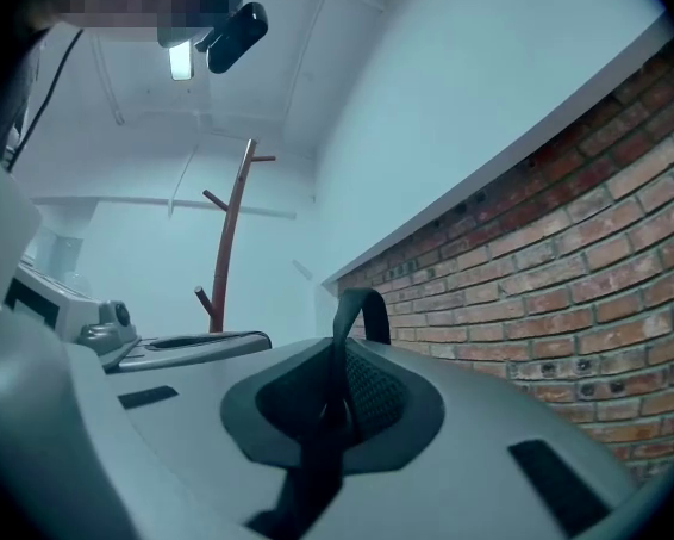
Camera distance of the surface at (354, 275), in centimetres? Maybe 125.2 cm.
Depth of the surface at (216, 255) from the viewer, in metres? It's about 1.350 m away.
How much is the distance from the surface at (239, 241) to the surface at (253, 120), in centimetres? That's roughly 145.1 cm.
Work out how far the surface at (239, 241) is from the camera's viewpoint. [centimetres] The camera is 145.0 cm from the surface at (239, 241).
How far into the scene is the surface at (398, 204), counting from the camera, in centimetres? The camera is 63.3 cm from the surface at (398, 204).
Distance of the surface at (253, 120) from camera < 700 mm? nope
